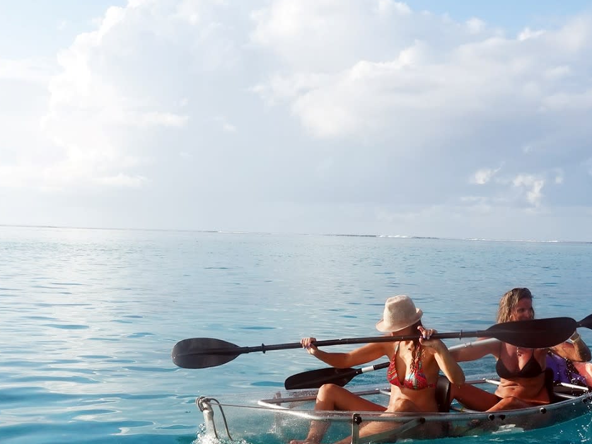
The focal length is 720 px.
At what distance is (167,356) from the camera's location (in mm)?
12649

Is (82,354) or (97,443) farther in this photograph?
(82,354)

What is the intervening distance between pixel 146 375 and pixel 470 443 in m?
5.38

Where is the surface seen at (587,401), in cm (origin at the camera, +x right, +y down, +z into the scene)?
(339, 210, 853)

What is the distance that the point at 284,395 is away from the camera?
8532mm

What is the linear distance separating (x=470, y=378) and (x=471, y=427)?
316 centimetres

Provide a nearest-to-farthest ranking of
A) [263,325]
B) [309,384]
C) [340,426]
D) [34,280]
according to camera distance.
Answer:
[340,426], [309,384], [263,325], [34,280]

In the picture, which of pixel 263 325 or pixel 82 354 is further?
pixel 263 325

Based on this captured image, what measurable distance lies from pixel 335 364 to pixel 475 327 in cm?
1022

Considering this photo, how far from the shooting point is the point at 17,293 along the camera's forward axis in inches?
877

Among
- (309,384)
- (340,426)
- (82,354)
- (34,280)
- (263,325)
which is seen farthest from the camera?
(34,280)

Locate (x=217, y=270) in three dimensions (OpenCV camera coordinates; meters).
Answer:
(-3.87, 2.42, 35.04)

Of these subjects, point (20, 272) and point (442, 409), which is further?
point (20, 272)

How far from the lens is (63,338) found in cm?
1397

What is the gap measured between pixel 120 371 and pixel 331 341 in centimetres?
455

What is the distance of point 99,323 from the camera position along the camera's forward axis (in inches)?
645

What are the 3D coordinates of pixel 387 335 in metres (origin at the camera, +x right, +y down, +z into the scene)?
(1.08, 1.35, 8.59)

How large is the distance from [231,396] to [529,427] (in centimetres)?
327

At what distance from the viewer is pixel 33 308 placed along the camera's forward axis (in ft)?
61.6

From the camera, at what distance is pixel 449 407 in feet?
25.2

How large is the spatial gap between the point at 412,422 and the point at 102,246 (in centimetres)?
6998

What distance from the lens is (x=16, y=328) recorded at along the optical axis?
15.1 meters

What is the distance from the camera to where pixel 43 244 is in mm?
76271
